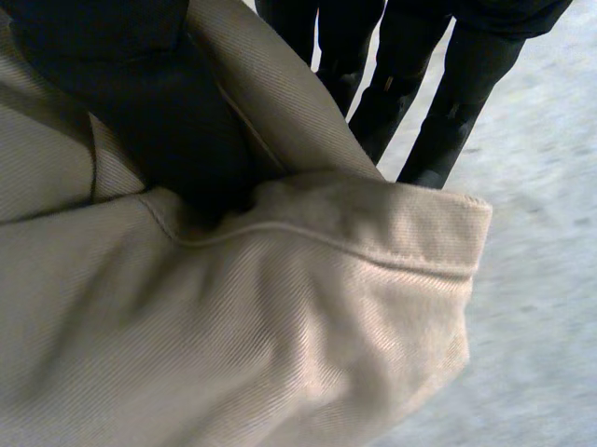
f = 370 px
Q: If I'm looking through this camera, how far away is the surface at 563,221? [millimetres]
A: about 537 mm
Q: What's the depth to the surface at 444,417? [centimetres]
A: about 50.0 cm
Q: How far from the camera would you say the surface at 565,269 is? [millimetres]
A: about 522 mm
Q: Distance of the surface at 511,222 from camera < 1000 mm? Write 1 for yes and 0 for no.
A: 1
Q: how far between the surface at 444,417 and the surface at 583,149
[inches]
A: about 17.8 in
